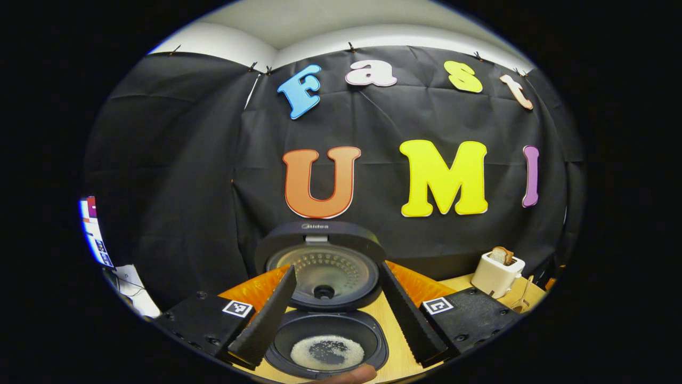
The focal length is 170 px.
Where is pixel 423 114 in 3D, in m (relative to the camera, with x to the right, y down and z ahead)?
(0.290, -0.316, 0.479)

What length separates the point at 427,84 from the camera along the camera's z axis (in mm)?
460

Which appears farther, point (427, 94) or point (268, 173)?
point (268, 173)

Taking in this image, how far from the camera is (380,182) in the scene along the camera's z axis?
1.790 ft

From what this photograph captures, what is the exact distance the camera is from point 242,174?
64.9cm

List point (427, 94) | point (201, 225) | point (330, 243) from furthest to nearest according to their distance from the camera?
point (201, 225), point (427, 94), point (330, 243)

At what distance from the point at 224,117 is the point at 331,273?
0.853 m

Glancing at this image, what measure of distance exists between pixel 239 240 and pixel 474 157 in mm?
1015

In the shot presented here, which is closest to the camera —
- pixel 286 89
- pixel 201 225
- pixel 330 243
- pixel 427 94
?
pixel 330 243

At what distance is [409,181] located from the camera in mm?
513

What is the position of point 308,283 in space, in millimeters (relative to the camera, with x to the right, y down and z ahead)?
(-55, 175, 251)

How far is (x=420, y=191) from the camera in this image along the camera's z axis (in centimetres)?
50.3

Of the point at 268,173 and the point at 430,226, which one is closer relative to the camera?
the point at 430,226

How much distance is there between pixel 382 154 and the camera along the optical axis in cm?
54.2

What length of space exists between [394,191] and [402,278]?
0.452 metres

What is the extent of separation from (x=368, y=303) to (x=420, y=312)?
0.870 ft

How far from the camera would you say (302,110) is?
2.067 feet

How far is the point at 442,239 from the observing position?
48.4 cm

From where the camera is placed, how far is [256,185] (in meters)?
0.638

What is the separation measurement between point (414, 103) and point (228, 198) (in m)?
0.871

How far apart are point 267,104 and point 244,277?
97.2cm

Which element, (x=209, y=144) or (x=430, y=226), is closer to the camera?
(x=430, y=226)

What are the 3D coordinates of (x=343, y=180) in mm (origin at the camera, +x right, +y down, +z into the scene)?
(12, -55, 577)
